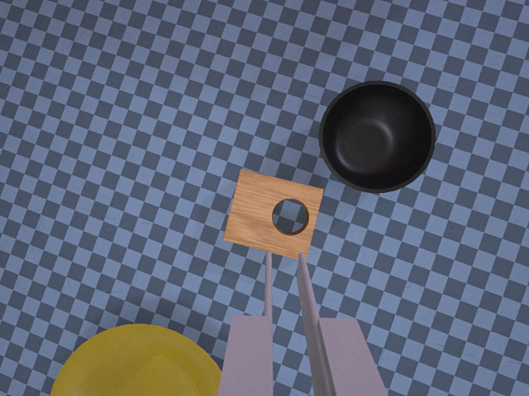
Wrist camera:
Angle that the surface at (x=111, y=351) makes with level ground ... 28 deg
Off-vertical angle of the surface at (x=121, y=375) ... 90 deg
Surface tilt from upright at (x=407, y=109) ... 26 deg
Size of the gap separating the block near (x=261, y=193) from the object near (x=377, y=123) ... 1.3 cm
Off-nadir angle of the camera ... 4 deg
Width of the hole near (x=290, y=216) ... 2.9 cm
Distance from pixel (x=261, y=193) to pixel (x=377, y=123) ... 11.7 cm
